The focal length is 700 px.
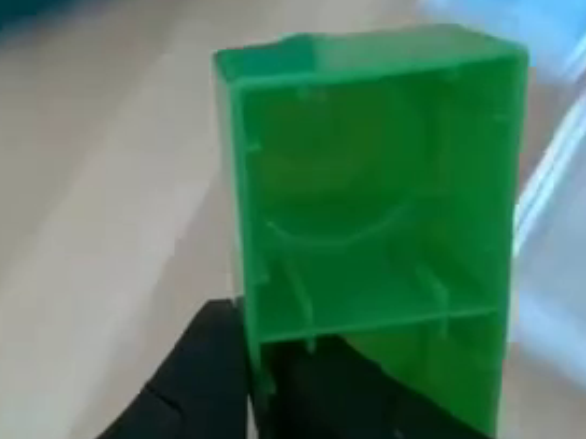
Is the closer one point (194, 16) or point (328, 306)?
point (328, 306)

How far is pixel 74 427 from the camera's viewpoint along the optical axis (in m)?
0.219

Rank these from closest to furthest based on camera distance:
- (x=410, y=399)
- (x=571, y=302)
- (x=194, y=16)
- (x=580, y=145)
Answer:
(x=410, y=399), (x=571, y=302), (x=580, y=145), (x=194, y=16)

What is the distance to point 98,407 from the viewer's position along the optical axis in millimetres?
222

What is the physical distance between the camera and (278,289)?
0.090m

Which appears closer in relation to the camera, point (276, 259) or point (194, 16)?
point (276, 259)

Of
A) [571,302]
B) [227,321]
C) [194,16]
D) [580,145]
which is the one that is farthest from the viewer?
[194,16]

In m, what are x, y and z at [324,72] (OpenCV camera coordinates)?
(0.003, -0.016, 0.075)

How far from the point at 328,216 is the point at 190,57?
201mm

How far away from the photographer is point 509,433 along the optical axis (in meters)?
0.231

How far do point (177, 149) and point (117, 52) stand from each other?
53 millimetres

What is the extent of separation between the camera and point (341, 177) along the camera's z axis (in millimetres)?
94

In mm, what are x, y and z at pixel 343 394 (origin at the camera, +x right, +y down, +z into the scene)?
(5, 19, 76)

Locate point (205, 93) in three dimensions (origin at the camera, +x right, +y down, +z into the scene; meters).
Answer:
(-0.035, -0.050, 0.273)

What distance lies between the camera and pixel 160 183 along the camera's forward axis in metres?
0.256

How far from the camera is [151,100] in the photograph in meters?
0.271

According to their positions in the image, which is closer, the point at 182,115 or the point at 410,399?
the point at 410,399

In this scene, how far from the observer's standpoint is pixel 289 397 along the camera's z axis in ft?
0.276

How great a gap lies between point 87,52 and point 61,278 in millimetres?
98

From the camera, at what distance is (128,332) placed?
23.3cm

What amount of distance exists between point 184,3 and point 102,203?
3.85 inches
